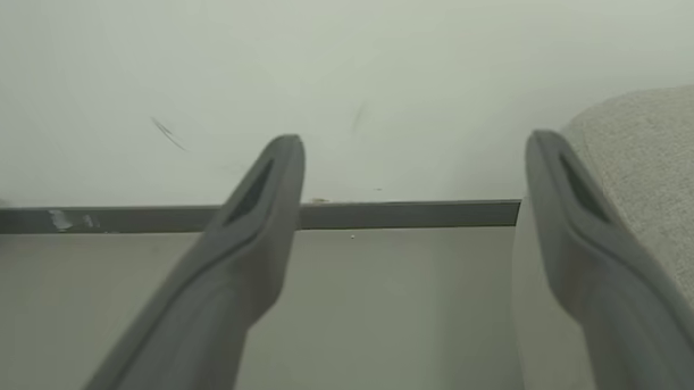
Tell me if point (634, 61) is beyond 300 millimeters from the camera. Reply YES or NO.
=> YES
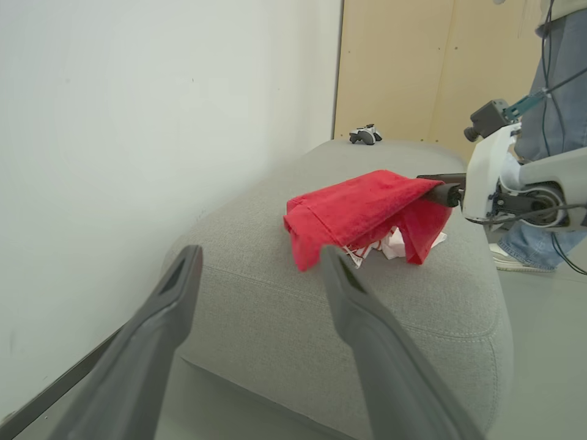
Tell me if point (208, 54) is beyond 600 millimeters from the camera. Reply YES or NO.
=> YES
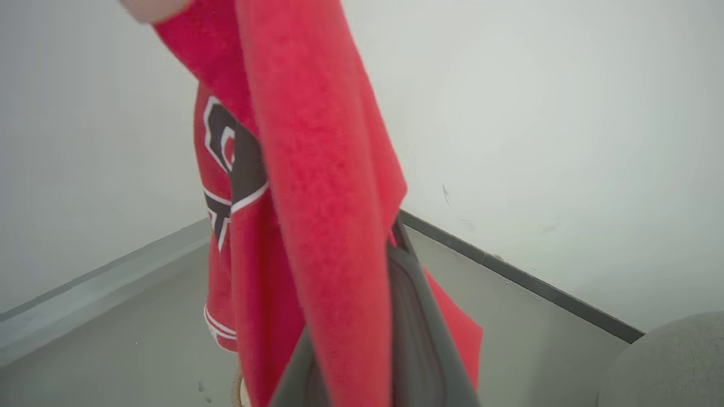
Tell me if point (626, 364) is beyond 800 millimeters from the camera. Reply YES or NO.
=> NO
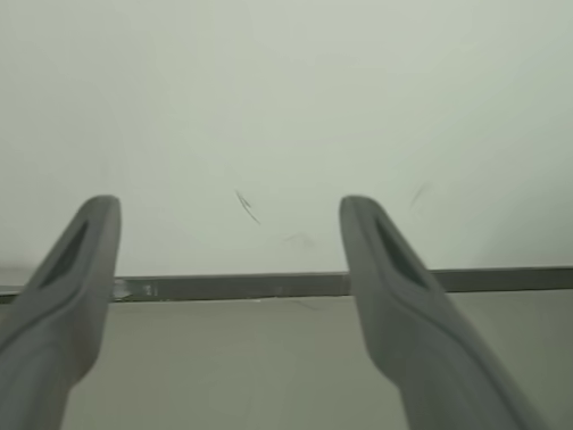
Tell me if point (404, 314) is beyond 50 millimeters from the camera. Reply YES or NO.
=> YES
